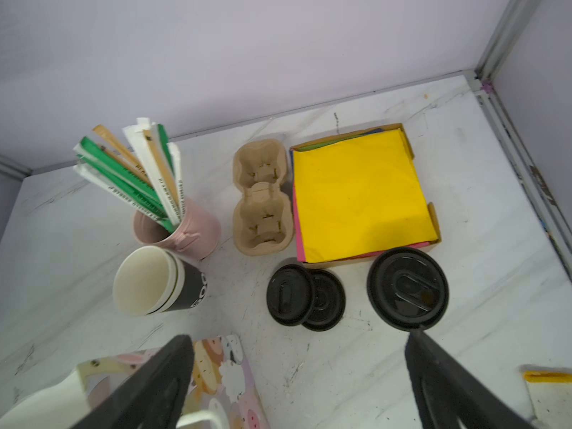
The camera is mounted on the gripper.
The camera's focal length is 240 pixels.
What's the distance to the cardboard tray located at (436,222) from the camera position?
[A] 15.9 cm [B] 34.7 cm
Answer:
[B] 34.7 cm
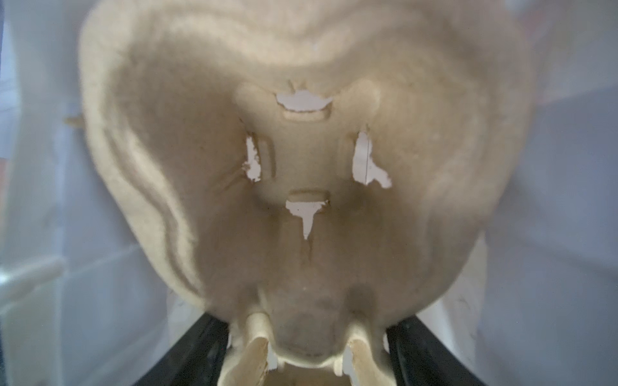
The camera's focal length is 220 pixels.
What's the distance to the spot at pixel (205,307) from the camera position?
[A] 14.2 cm [B] 2.0 cm [C] 3.8 cm [D] 7.4 cm
Answer:
[D] 7.4 cm
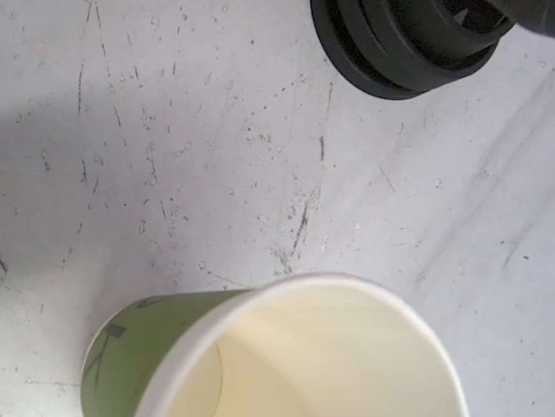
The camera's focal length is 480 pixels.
What's the distance to the spot at pixel (333,202) from the camera position?
[A] 50.8 cm [B] 24.8 cm
Answer:
[B] 24.8 cm
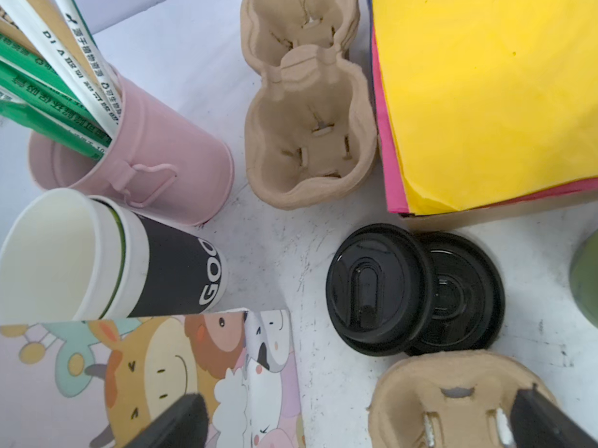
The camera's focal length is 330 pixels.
What's the distance to the loose black lids located at (379,288) from the camera position?
[A] 7.2 cm [B] 12.6 cm [C] 21.9 cm [D] 4.1 cm
Answer:
[C] 21.9 cm
